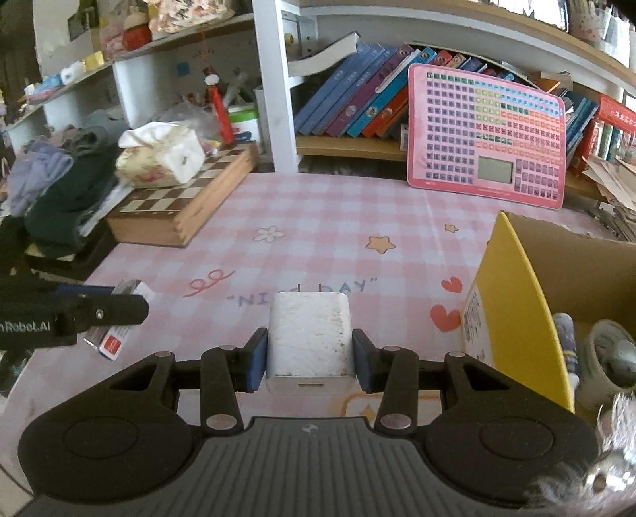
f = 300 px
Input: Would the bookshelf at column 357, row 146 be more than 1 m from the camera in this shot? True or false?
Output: False.
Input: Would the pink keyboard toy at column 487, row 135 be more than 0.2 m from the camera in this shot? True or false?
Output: True.
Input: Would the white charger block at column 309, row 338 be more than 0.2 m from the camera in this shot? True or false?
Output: False.
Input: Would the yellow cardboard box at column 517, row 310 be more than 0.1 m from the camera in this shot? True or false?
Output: True.
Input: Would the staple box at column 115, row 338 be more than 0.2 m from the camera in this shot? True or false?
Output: False.
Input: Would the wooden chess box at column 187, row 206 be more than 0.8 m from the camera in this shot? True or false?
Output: False.
